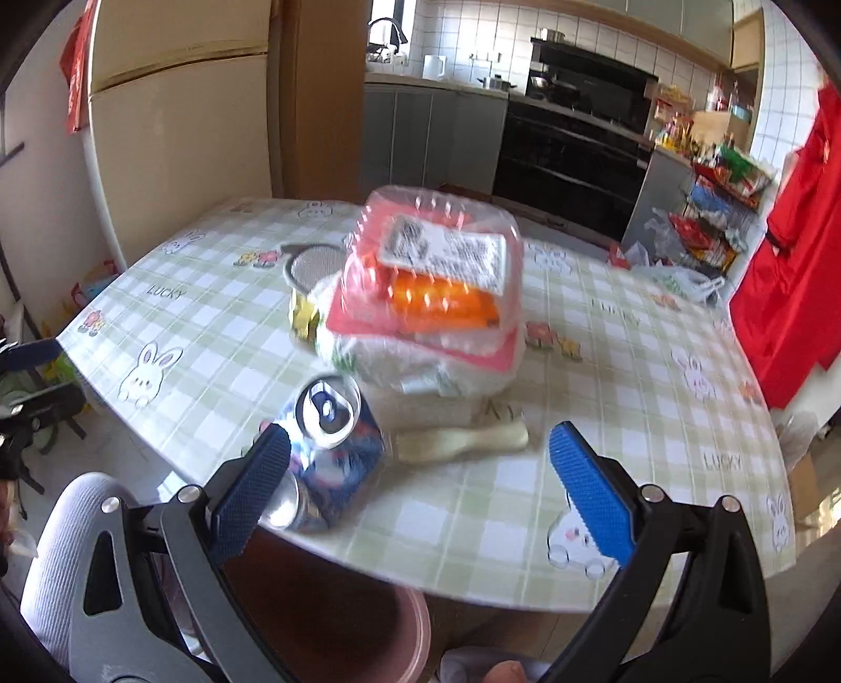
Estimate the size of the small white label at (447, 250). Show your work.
True size ≈ 8.1 cm
Endpoints: (387, 234), (506, 267)
Size in the image = sqrt((506 - 387)^2 + (267 - 234)^2) = 123 px
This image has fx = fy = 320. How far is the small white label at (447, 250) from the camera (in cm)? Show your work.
Distance from the camera = focal length * true size / size in the image = 320 * 8.1 / 123 = 21.1 cm
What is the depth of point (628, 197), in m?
1.529
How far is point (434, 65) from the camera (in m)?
1.818
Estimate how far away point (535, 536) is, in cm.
20.9
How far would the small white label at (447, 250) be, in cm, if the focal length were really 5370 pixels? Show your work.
Distance from the camera = focal length * true size / size in the image = 5370 * 8.1 / 123 = 353.6 cm
